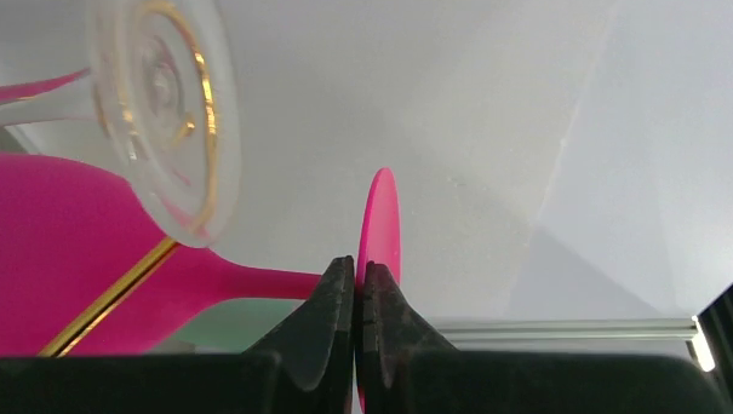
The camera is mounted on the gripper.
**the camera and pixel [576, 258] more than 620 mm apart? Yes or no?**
Yes.

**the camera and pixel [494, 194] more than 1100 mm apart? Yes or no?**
No.

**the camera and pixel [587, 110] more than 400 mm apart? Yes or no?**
Yes.

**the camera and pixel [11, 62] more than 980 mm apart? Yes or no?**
No.

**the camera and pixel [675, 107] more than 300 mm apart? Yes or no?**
Yes.

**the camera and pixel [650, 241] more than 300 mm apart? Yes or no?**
Yes.

